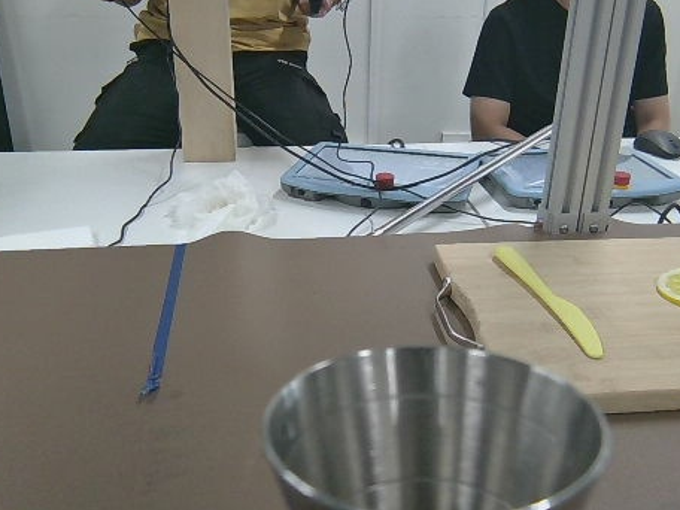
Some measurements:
**Question:** How much distance separates the camera from the surface at (290, 88)? [cm] Roughly is fine.
**Answer:** 153

**Question:** What's the distance between the surface at (586, 348) and the surface at (26, 51)? [cm] Roughly is fine.
**Answer:** 232

**Question:** Is the surface at (468, 155) nearer the camera than the surface at (570, 343) is?
**Answer:** No

**Question:** Along the camera's optical axis, how much farther is the surface at (628, 14) than the surface at (586, 348)? [cm] Roughly is fine.
**Answer:** 13

**Question:** Does the surface at (26, 51) fall at a range of less than 380 cm from the camera?
**Answer:** Yes

**Question:** What is the depth value of the surface at (261, 42)? [cm] Roughly is fine.
**Answer:** 160

**Question:** How distant is the surface at (570, 343) from the surface at (468, 155)? [cm] Roughly is fine.
**Answer:** 74

